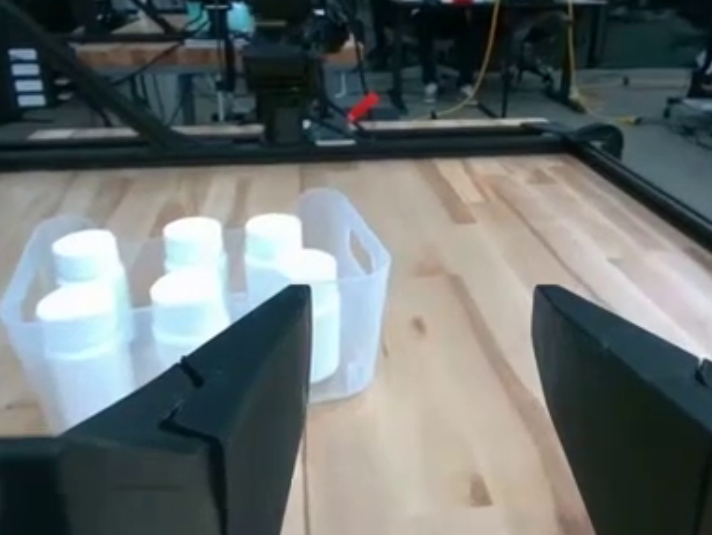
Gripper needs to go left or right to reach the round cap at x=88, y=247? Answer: Left.
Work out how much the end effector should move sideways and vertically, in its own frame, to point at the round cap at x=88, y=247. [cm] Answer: 15.0 centimetres to the left and 6.1 centimetres down.
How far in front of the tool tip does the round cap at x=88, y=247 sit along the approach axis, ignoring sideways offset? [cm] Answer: Approximately 17.4 centimetres.
